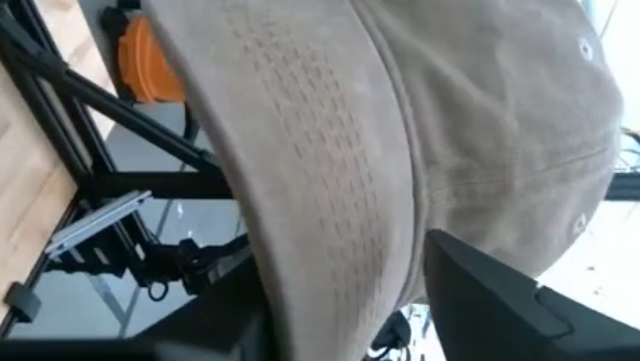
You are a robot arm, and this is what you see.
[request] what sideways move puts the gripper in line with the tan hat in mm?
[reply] right by 11 millimeters
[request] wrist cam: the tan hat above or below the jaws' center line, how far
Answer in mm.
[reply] up by 35 millimeters
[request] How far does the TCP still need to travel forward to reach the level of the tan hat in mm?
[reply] 20 millimeters
